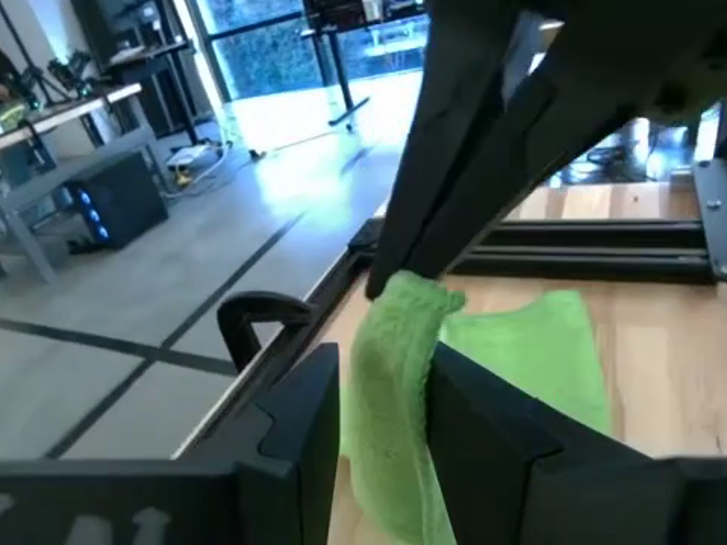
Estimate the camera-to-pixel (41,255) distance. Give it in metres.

Approximately 2.81 meters

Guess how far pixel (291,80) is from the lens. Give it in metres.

Approximately 4.71 meters

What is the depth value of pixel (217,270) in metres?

Approximately 2.48 meters

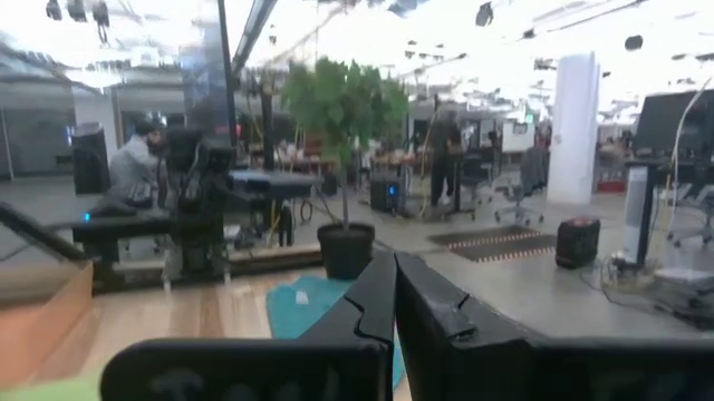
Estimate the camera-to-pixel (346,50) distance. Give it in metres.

Approximately 4.77 meters

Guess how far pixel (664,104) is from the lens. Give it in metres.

Approximately 2.84 meters

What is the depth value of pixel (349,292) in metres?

Approximately 0.08 meters

